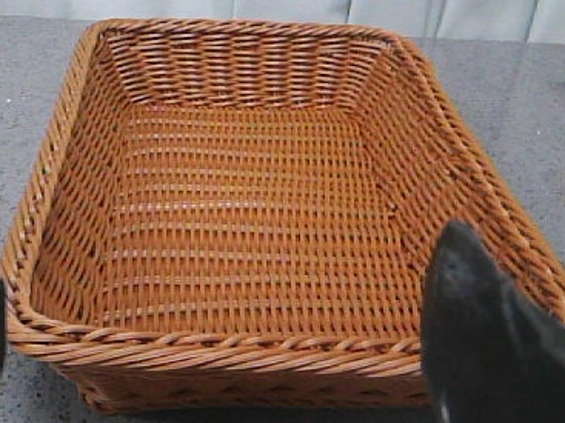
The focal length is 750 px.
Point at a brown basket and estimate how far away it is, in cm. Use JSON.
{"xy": [248, 183], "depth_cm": 48.1}
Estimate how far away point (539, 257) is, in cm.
34.2
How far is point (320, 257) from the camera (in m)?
0.418
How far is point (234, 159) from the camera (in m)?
0.506
